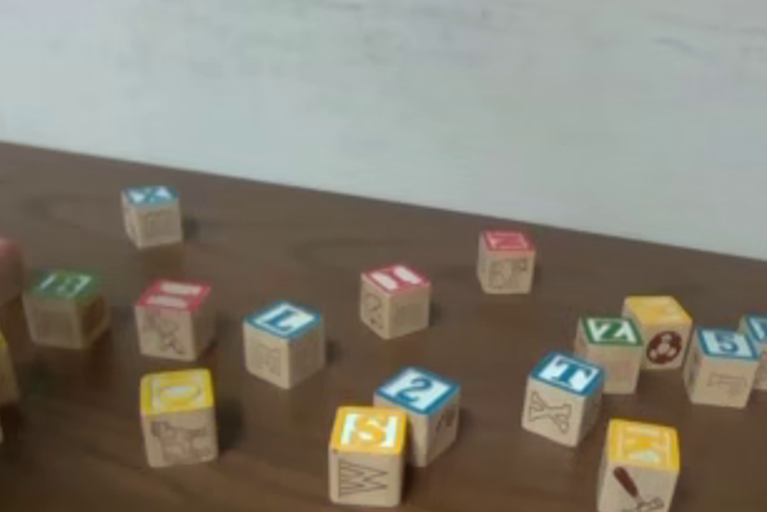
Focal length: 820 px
Operator: Would you mind estimating how wide the yellow-topped cube near (372, 427) is? A rough figure will do.
Robot: 30 mm.
Operator: What depth does the camera see the yellow-topped cube near (372, 427) at? A rough figure will do.
Robot: 346 mm.
